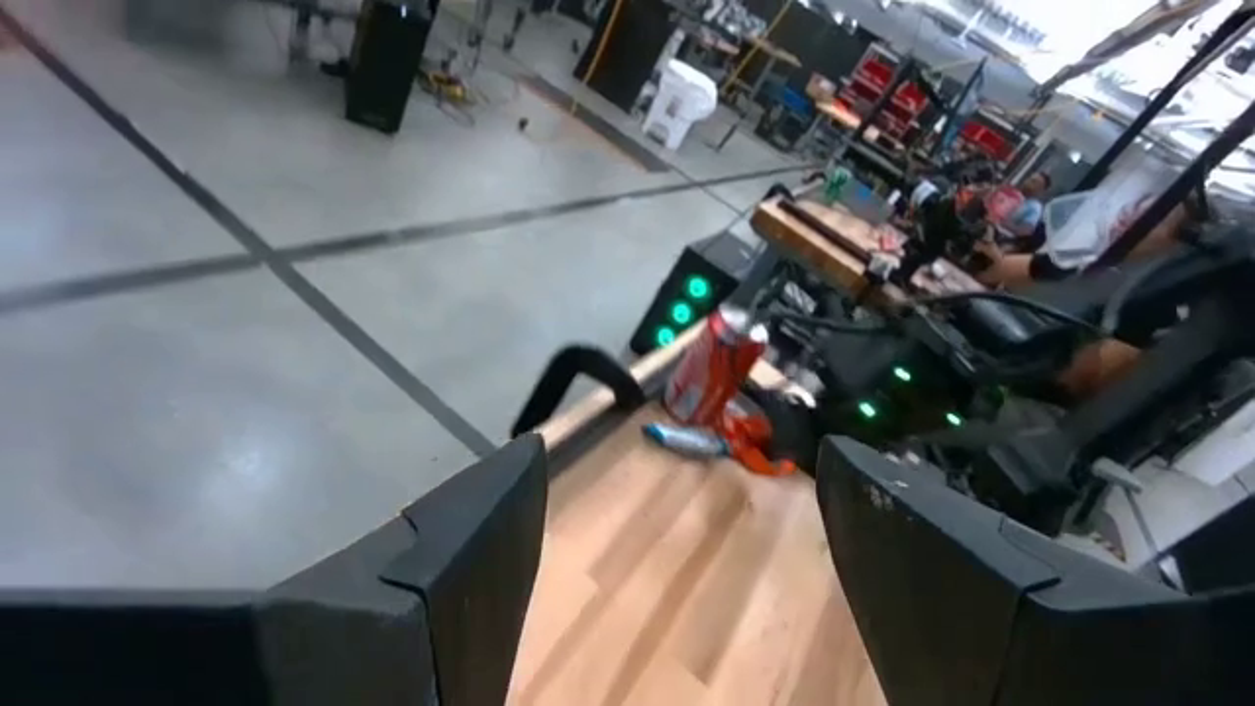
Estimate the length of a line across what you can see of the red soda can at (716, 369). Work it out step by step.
Real span ~ 6.6 cm
Opposite edges: (686, 350), (741, 384)
Span in the image = sqrt((741 - 686)**2 + (384 - 350)**2) = 65 px
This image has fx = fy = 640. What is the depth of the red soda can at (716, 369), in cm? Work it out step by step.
Distance from the camera = focal length * real span / span in the image = 640 * 6.6 / 65 = 65.0 cm
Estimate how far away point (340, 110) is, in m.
3.021
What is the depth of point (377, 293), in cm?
207.0
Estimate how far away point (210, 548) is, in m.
1.203
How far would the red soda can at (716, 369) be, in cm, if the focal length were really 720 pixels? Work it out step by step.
Distance from the camera = focal length * real span / span in the image = 720 * 6.6 / 65 = 73.1 cm
